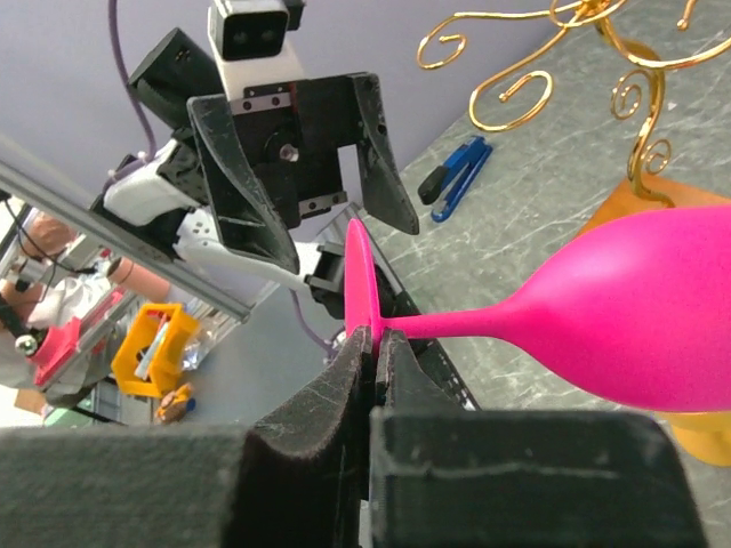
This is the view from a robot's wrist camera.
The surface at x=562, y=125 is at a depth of 714 mm.
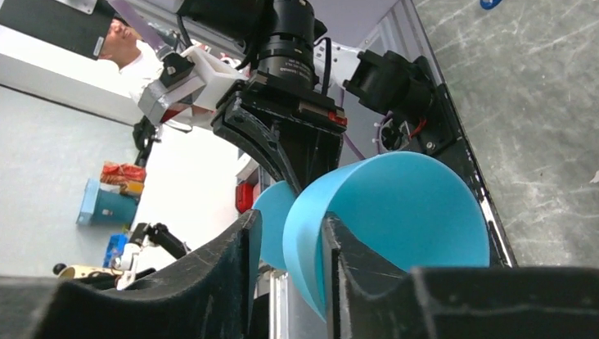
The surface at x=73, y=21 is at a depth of 865 mm.
